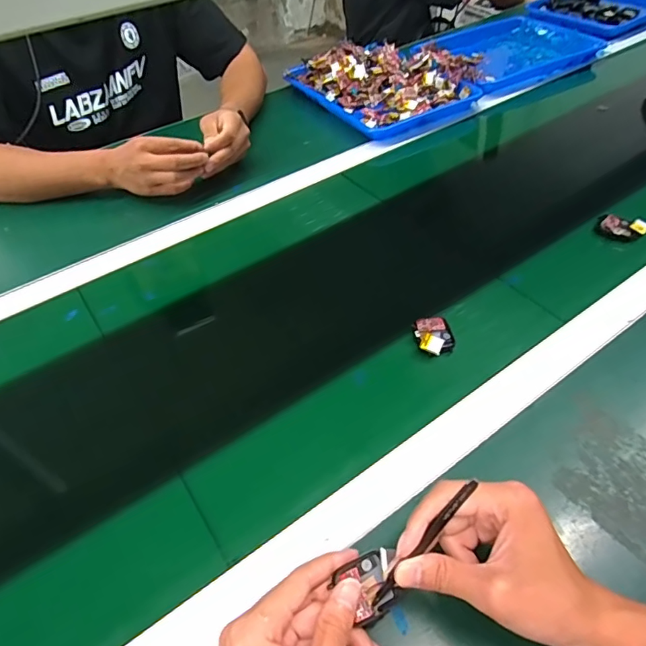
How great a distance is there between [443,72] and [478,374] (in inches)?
25.43

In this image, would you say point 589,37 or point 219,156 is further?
point 589,37

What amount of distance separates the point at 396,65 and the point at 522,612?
931 mm

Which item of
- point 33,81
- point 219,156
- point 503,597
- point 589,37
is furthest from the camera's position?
point 589,37

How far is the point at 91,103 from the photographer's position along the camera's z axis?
83.2cm

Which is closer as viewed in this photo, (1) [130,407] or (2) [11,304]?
(2) [11,304]

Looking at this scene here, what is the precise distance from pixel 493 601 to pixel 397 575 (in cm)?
5.8

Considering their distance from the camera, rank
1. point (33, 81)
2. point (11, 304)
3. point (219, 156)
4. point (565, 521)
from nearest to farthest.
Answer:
point (565, 521)
point (11, 304)
point (219, 156)
point (33, 81)

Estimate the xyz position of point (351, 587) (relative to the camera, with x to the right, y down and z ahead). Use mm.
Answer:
(19, 171, 304)

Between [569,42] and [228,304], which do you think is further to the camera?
[569,42]

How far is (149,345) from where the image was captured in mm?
888

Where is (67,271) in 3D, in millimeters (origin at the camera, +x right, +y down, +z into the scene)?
(-324, -65, 602)

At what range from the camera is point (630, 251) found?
1.993 ft

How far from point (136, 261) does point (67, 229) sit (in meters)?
0.149

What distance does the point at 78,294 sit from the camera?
58.5 centimetres

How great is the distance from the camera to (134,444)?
873 millimetres

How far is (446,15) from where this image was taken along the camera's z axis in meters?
1.251

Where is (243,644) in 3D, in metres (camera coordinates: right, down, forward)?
(-0.045, 0.184, 0.269)

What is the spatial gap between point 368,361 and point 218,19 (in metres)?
0.761

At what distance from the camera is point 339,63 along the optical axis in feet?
2.930

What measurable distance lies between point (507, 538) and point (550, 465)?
0.143 metres

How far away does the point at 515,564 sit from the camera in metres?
0.282

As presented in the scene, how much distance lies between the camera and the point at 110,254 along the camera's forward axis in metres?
0.619
